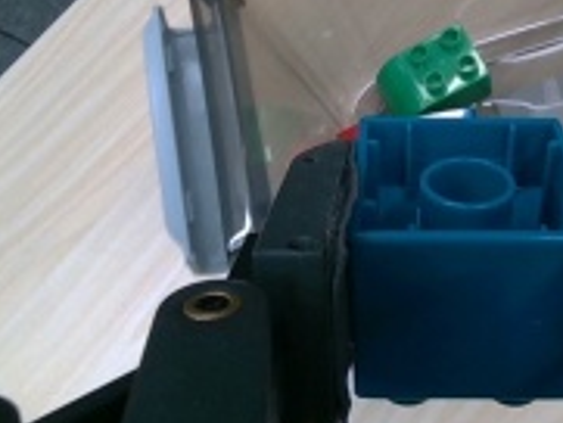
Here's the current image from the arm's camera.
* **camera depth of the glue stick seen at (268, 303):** No glue stick in view
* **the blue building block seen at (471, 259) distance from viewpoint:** 8.4 cm
